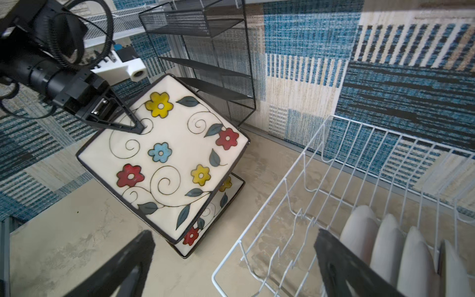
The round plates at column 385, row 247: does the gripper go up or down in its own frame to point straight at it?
down
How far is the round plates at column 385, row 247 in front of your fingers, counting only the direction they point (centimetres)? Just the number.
5.3
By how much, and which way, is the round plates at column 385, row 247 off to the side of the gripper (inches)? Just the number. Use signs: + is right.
6.3
